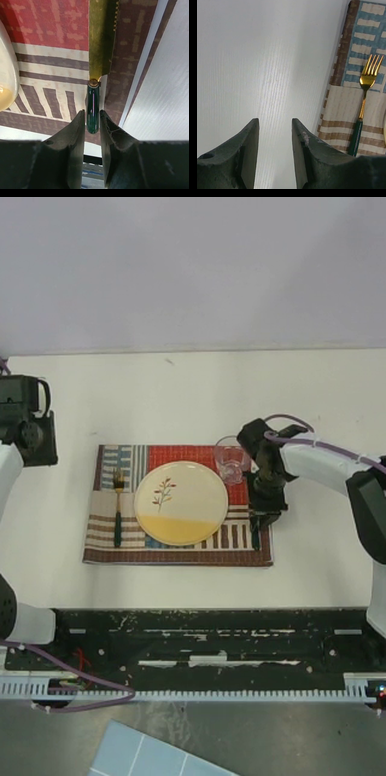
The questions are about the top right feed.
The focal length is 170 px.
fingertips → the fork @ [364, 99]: 8.1in.
